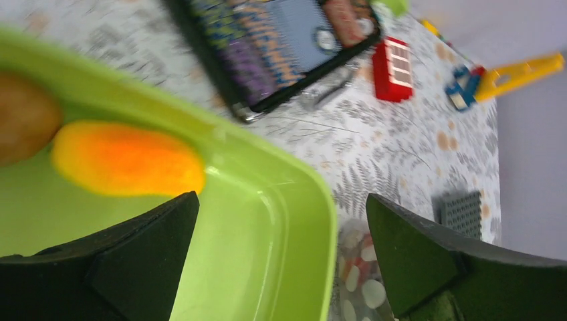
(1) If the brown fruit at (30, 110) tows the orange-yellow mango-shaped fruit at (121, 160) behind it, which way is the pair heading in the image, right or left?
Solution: left
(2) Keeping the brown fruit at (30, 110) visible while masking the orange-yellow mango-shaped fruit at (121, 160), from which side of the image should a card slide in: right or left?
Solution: right
